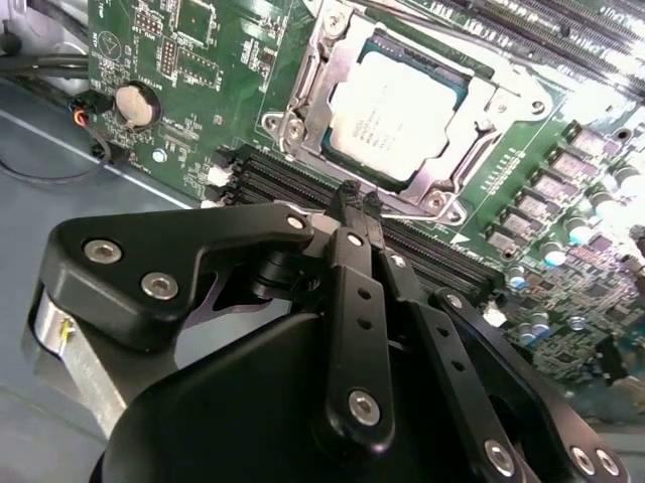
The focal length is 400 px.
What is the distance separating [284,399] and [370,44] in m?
0.130

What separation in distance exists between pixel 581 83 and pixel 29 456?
21.5 cm

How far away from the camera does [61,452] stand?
121mm

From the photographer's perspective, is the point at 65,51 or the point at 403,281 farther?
the point at 65,51

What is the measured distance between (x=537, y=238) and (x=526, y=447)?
0.116 meters

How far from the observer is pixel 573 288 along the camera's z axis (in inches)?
7.34

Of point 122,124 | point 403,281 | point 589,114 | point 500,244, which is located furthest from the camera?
point 122,124

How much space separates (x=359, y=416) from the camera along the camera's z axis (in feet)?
0.199

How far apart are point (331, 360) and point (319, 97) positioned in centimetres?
12.4

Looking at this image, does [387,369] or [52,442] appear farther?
[52,442]

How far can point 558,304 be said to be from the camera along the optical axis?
194 mm

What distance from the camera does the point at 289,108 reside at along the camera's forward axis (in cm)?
17.2

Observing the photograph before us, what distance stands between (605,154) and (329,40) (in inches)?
4.48

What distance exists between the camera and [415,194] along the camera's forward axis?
176 mm

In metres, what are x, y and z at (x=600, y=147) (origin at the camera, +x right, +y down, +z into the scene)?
(0.101, -0.033, 0.143)

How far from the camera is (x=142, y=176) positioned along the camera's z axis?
0.728 feet

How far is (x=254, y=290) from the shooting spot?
109mm

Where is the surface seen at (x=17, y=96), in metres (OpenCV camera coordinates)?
(-0.176, -0.084, 0.230)

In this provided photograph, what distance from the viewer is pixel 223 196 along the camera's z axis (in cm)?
19.8

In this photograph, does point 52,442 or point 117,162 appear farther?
point 117,162

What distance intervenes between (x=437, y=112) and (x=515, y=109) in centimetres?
2.8

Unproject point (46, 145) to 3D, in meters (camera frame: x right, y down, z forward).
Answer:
(-0.147, -0.051, 0.213)

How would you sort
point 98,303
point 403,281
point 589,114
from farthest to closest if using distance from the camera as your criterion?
point 589,114 > point 403,281 > point 98,303
